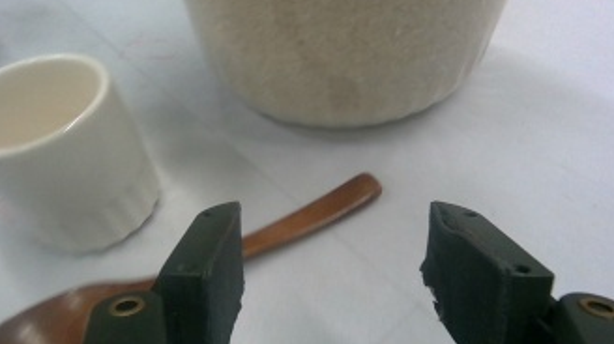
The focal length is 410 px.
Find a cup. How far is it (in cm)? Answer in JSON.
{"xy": [43, 161], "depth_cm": 14.4}
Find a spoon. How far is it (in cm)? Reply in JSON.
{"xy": [42, 333], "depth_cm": 15.1}
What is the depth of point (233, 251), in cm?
9.2
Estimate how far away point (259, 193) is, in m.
0.208
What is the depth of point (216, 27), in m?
0.189
